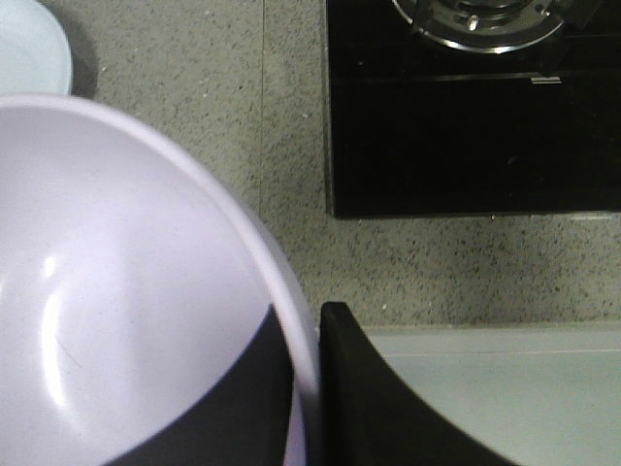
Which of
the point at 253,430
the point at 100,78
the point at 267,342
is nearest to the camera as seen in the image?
the point at 253,430

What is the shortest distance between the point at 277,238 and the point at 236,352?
0.704 feet

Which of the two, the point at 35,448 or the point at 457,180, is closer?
the point at 35,448

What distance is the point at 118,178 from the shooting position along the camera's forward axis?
14.2cm

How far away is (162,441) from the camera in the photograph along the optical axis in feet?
0.207

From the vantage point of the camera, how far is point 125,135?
12.2 centimetres

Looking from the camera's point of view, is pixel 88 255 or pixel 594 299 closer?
pixel 88 255

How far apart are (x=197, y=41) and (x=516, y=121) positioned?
29.0cm

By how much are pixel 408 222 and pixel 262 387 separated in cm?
30.4

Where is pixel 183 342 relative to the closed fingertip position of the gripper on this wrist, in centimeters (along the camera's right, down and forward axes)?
(-4.2, 1.0, 3.9)

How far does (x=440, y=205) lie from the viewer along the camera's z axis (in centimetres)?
37.1

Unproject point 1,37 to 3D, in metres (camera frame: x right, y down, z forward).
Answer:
(-0.285, -0.168, 0.444)

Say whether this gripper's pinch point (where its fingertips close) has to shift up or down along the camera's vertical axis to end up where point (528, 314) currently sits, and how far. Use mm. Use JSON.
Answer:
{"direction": "down", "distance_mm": 37}

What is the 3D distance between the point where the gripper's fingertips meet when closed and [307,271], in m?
0.236

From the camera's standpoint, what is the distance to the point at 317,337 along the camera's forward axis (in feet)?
0.336

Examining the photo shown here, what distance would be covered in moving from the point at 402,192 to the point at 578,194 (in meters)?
0.135

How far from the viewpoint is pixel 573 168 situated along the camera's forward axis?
383 millimetres

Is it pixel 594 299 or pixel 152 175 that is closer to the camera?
pixel 152 175

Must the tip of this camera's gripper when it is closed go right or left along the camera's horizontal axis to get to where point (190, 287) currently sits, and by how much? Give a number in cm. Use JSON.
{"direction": "left", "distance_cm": 4.0}

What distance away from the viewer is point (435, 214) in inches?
14.54

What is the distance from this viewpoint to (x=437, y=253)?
360 mm

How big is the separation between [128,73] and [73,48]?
2.54 inches

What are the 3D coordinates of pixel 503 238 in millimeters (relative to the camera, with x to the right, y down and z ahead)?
(145, 14, 364)

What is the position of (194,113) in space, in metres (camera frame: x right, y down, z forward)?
(-0.100, -0.091, 0.413)

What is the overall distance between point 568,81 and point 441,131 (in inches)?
4.82

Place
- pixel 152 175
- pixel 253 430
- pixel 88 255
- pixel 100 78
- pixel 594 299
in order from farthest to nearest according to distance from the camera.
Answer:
pixel 100 78
pixel 594 299
pixel 88 255
pixel 152 175
pixel 253 430

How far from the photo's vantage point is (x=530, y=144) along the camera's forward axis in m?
0.392
